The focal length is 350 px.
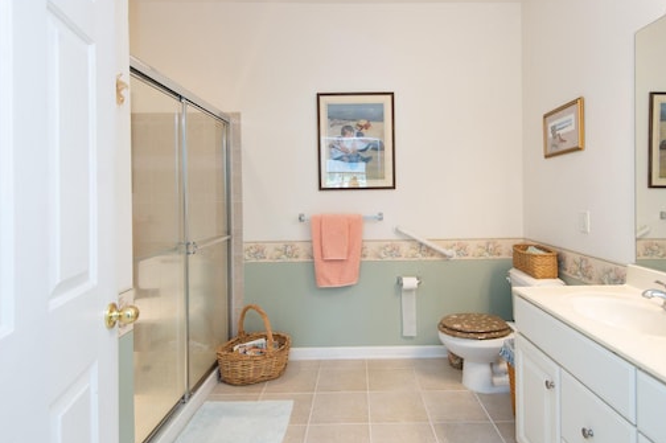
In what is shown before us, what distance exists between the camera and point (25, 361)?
2.00 ft

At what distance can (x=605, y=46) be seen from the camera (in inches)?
60.5

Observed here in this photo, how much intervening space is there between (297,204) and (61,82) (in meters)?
1.91

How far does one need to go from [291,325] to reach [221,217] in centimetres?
93

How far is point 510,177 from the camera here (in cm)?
247

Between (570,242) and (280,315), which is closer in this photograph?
(570,242)

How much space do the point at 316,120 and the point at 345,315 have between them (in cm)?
143

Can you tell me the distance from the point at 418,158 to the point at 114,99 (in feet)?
6.51

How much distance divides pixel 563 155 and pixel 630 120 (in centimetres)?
52

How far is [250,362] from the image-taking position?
233 cm

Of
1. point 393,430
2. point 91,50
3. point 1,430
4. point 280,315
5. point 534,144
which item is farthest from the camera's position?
point 280,315

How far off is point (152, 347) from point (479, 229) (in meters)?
2.12

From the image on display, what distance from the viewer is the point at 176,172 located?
194cm

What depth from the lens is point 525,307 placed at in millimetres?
1430

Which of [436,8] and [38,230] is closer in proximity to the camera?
[38,230]

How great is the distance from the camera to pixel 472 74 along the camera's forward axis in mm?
2426

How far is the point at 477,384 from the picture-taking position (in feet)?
6.97

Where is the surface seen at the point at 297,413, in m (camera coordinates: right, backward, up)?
(-0.18, -2.04, -1.05)

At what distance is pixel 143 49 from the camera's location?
8.52 ft

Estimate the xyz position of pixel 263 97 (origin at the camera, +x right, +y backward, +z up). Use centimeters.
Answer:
(-49, -255, 91)

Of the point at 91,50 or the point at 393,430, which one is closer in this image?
the point at 91,50

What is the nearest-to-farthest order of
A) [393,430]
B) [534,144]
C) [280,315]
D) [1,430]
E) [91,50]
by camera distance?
[1,430] < [91,50] < [393,430] < [534,144] < [280,315]

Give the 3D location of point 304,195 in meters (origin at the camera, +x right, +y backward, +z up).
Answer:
(-0.19, -2.58, 0.20)
